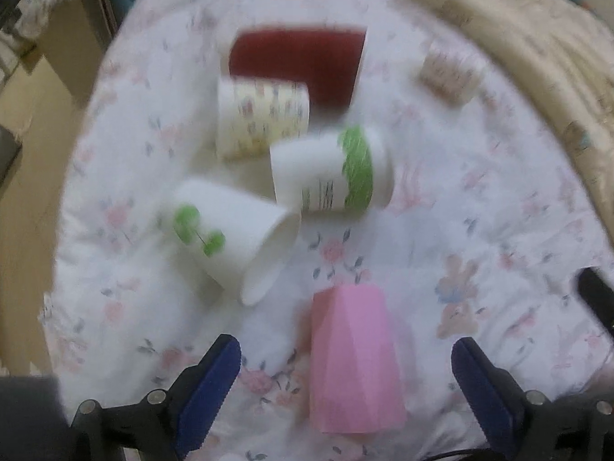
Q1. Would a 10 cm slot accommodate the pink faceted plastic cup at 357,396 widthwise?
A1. Yes

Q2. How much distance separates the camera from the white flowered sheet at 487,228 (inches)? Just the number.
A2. 10.7

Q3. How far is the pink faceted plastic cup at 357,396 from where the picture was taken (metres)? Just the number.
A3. 0.153

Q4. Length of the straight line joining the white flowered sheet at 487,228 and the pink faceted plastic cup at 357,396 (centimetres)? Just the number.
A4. 22.2

